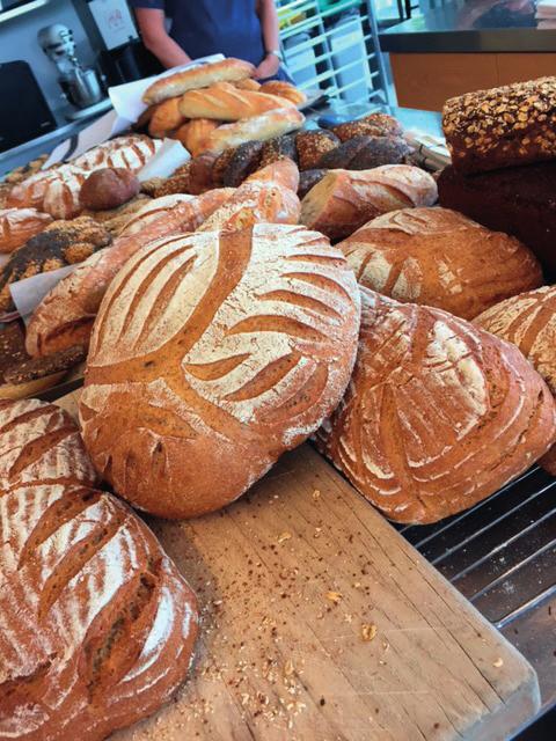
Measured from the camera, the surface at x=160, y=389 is 82.1cm away.
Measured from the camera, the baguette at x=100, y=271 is 103.6cm away.
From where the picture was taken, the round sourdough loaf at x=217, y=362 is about 81.8cm away.
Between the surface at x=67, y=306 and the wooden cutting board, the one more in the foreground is the wooden cutting board.
